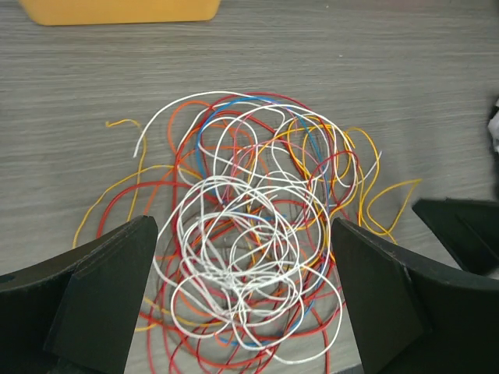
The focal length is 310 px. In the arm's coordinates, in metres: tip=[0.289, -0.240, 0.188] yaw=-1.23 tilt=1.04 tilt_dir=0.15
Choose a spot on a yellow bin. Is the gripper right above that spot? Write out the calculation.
Yellow bin: pixel (86, 13)
Going straight down, the gripper lands at: (196, 228)
Gap right in the image ≈ -0.105 m
Gap up in the image ≈ 0.192 m
Image right, in the arm's axes = (cos(yaw), sin(yaw)) = (cos(-1.23), sin(-1.23)) = (0.334, -0.942)
Image up, in the arm's axes = (-sin(yaw), cos(yaw)) = (0.942, 0.334)
Move = gap right × image right + gap up × image up = -0.105 × (0.334, -0.942) + 0.192 × (0.942, 0.334) = (0.146, 0.163) m
Target = tip + move = (0.289, -0.240) + (0.146, 0.163) = (0.435, -0.077) m
Distance to move = √(0.146² + 0.163²) = 0.219 m
Lined up (within 0.02 m)? 0.219 ≥ 0.02, so no
